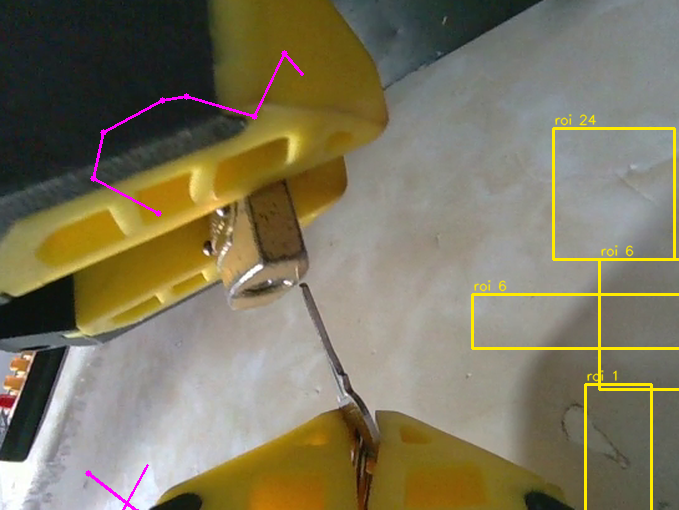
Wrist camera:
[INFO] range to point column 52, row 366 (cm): 38.6
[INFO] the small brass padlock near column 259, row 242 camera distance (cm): 7.3
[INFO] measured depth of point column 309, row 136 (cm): 6.8
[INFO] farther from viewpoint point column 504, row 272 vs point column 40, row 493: point column 40, row 493
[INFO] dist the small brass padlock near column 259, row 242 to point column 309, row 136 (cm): 1.7
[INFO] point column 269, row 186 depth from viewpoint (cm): 7.6
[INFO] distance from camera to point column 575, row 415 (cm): 8.0
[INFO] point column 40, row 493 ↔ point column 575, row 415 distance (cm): 35.5
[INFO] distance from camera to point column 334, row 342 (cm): 13.6
